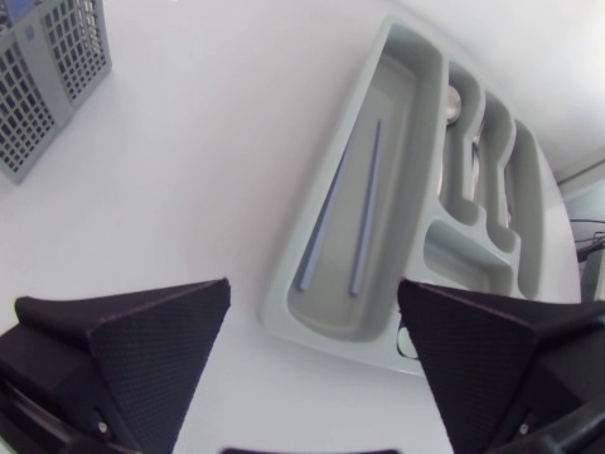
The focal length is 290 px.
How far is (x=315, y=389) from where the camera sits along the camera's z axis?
18.4cm

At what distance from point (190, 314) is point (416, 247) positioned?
6.41 inches

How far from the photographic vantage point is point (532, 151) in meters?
0.30

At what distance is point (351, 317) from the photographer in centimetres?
20.5

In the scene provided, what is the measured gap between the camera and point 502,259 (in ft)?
0.73

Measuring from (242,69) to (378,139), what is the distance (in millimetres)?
151

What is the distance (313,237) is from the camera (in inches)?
8.43

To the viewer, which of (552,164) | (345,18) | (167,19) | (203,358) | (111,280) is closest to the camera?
(203,358)

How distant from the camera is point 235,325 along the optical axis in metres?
0.18

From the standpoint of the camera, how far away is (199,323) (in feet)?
0.27

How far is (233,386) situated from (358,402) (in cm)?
9.6

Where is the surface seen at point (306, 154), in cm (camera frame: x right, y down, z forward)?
(0.3, -6.1, 23.7)

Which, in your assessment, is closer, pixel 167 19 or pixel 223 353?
pixel 223 353

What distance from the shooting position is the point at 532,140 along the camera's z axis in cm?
30.7

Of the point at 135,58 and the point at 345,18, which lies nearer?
the point at 135,58

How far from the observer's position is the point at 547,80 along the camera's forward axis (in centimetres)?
42.0

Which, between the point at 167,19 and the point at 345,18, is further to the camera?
the point at 345,18

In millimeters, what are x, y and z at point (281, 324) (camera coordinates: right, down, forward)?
(-12, 57, 161)

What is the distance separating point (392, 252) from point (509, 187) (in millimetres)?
256

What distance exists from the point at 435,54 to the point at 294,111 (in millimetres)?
201

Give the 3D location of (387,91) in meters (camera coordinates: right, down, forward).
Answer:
(0.098, -0.157, 0.296)

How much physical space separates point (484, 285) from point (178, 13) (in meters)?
0.45

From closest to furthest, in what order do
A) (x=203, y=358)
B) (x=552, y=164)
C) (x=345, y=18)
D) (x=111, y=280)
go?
(x=203, y=358) < (x=111, y=280) < (x=345, y=18) < (x=552, y=164)
